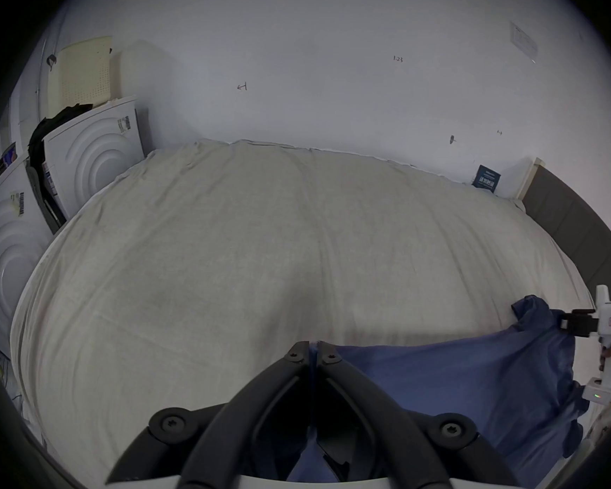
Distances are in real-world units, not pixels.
Tell me the distance between the spot at pixel <204, 236> and the spot at pixel <304, 129>. Answer in a sentence.
=> Taking depth into account, the spot at pixel <204, 236> and the spot at pixel <304, 129> are 72.0 cm apart.
How far are the spot at pixel <352, 158> and the spot at pixel <340, 304> from each other? Answer in a sentence.
=> The straight-line distance between the spot at pixel <352, 158> and the spot at pixel <340, 304> is 62.2 cm.
Which is nearer to the camera, would you say: the spot at pixel <204, 236> or the spot at pixel <304, 129>? Answer in a sentence.
=> Between the spot at pixel <204, 236> and the spot at pixel <304, 129>, the one closer to the camera is the spot at pixel <204, 236>.
